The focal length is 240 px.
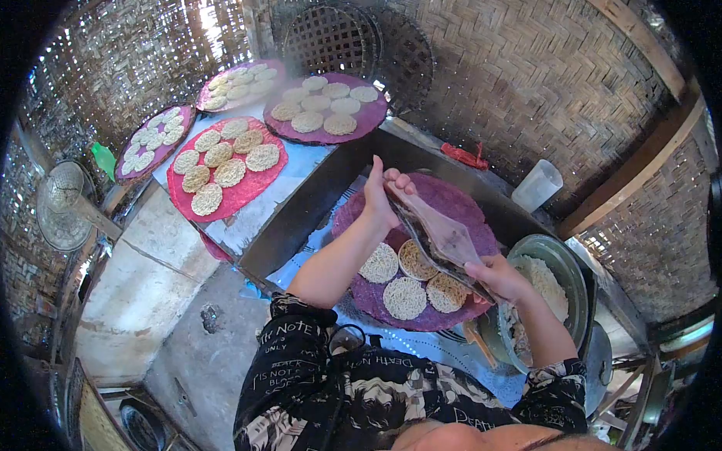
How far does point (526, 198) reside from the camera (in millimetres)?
623

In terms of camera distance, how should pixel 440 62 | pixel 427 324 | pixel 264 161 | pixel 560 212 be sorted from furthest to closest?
pixel 560 212
pixel 440 62
pixel 264 161
pixel 427 324

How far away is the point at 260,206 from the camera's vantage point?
1.491ft

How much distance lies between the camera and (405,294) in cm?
42.1

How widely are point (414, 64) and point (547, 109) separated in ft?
1.379

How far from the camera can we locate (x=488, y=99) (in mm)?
559

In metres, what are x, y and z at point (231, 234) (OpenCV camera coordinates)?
(-0.257, 0.018, 0.421)

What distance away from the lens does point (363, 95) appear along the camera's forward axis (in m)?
0.626

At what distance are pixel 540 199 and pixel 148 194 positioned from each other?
1.417 meters

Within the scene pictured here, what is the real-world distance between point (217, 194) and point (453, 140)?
0.753 m

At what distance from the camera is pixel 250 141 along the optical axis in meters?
0.525

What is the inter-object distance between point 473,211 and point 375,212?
0.882ft

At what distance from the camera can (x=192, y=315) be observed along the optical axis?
117.4 cm

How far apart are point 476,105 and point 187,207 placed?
0.832 m

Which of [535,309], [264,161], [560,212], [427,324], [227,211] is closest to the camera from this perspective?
[535,309]

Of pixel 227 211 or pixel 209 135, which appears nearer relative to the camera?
pixel 227 211

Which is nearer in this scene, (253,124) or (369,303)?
(369,303)

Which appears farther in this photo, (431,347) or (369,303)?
(431,347)

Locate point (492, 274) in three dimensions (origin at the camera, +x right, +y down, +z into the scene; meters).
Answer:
(0.194, 0.072, 0.307)

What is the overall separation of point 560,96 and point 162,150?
1.126 meters

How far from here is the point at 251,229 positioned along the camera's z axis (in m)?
0.430

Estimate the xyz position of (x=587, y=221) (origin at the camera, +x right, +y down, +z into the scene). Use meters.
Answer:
(0.723, -0.016, 0.495)

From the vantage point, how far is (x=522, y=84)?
0.444 m
